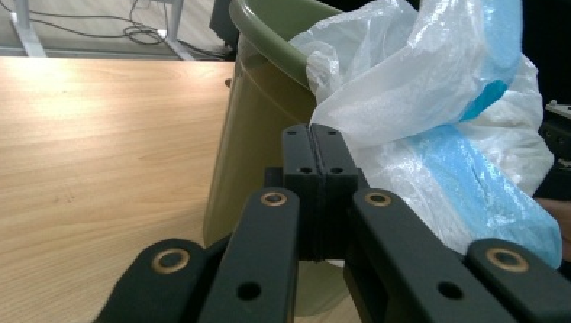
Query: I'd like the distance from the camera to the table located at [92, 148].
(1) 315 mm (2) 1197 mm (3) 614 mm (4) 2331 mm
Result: 1
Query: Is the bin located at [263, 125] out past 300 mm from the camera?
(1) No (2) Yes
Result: 1
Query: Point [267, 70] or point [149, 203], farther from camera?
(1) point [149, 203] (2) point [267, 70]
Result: 1
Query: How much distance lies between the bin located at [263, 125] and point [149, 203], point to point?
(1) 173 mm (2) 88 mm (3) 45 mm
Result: 1
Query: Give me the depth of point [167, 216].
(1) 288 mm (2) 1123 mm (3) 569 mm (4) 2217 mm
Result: 1
